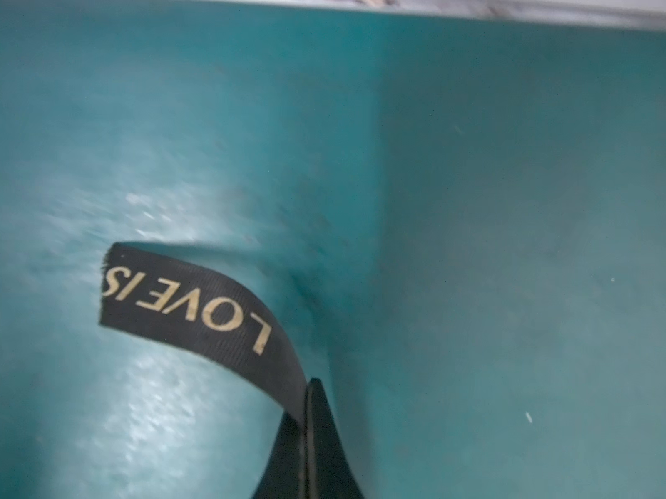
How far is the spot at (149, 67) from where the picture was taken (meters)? 0.08m.
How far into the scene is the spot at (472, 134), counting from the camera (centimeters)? 11cm.
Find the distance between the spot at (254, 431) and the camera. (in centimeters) 12cm.
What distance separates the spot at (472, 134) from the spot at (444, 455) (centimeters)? 13cm.
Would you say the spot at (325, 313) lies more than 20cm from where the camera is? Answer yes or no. No.
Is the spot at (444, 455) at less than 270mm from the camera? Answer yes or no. Yes.
